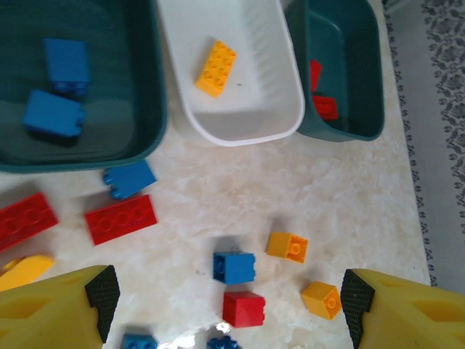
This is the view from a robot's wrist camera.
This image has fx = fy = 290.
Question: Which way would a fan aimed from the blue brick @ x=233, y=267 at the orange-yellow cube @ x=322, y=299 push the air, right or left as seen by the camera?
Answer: Right

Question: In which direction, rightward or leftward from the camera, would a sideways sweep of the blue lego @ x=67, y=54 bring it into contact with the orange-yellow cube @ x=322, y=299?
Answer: Rightward

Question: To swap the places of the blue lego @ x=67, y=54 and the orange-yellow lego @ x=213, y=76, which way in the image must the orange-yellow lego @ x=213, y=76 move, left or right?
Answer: Left

